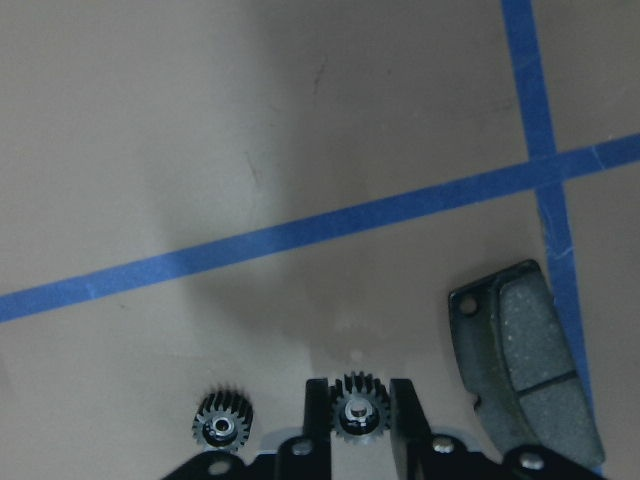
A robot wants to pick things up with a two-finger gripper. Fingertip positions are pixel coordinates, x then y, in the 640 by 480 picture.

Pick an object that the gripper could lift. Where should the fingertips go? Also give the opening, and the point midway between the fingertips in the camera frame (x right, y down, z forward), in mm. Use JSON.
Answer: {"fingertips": [[222, 458], [226, 370]], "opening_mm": 38, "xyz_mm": [-38, 67, 180]}

